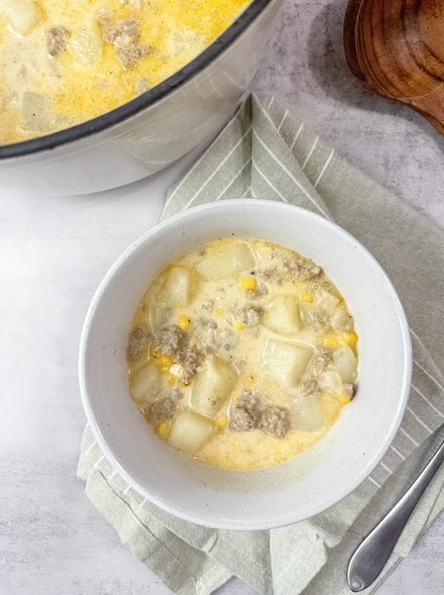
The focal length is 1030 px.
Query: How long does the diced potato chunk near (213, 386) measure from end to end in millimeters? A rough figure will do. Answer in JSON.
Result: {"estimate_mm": 27}
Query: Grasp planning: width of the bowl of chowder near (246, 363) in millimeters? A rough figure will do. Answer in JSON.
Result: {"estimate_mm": 155}
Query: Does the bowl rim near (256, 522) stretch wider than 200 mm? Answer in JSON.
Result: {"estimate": false}
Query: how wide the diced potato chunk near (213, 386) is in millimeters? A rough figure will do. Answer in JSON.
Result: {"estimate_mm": 19}
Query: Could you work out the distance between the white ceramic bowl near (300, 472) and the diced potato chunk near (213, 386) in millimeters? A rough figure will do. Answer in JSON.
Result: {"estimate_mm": 58}
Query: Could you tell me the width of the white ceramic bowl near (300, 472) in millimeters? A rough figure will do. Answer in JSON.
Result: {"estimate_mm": 151}
